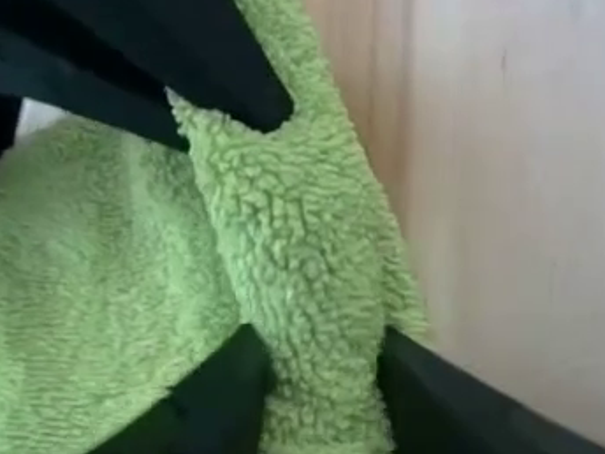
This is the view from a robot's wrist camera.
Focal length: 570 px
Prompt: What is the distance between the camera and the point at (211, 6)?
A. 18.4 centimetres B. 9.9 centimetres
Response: B. 9.9 centimetres

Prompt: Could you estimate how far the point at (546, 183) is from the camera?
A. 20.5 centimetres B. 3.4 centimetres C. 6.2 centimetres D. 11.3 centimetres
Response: D. 11.3 centimetres

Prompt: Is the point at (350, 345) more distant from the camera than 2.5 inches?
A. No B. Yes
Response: B. Yes

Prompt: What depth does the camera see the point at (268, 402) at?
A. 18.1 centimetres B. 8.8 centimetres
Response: B. 8.8 centimetres

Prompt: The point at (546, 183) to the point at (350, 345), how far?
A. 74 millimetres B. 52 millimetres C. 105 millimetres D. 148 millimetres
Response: B. 52 millimetres

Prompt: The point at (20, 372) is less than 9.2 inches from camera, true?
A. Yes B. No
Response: A. Yes

